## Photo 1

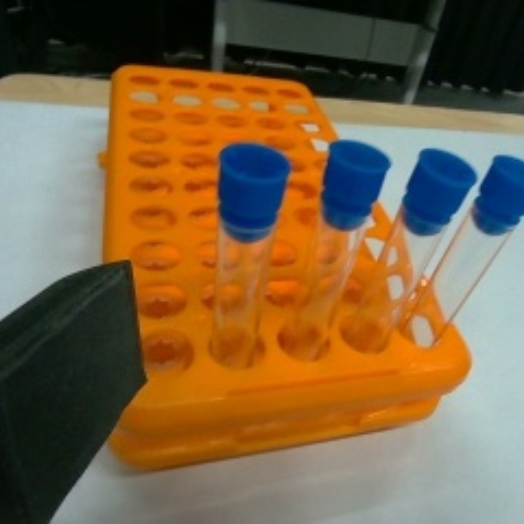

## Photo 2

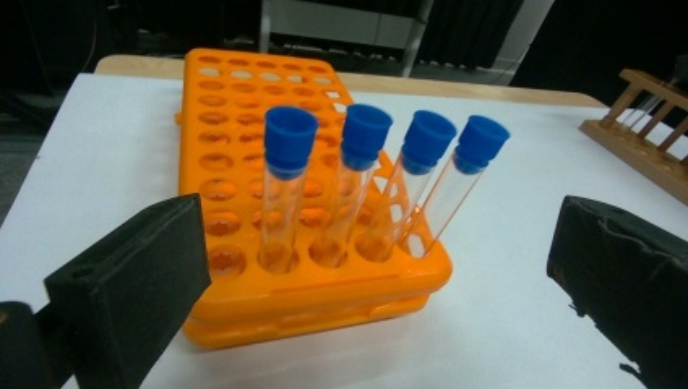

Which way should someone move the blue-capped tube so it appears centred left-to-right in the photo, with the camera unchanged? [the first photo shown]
Left
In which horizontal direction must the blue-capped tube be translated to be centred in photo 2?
Left
